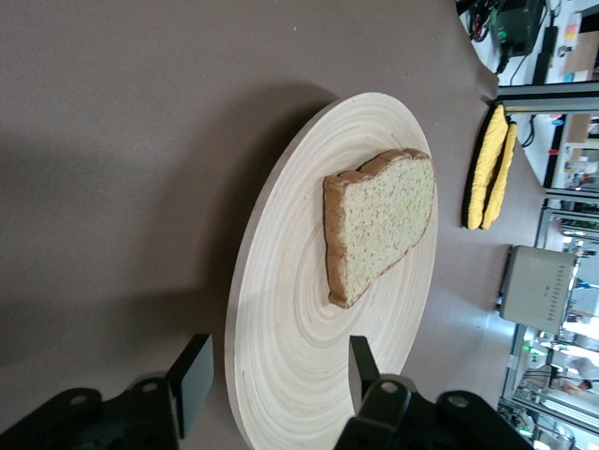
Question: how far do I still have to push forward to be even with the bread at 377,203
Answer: 14.8 centimeters.

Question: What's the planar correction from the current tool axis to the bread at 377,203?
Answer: 7.3 centimeters to the right / 7.1 centimeters up.

